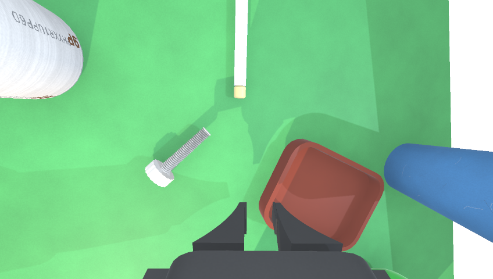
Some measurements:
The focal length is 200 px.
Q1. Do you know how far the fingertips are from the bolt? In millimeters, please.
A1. about 71 mm

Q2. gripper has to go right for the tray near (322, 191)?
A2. yes

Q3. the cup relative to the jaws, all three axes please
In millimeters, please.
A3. right 131 mm; up 17 mm; forward 7 mm

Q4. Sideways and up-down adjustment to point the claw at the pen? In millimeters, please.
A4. left 13 mm; up 105 mm

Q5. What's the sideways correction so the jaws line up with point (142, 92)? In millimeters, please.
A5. left 80 mm

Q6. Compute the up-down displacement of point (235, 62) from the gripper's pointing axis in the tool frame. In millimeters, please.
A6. up 96 mm

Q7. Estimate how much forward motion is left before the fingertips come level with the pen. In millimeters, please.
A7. about 36 mm

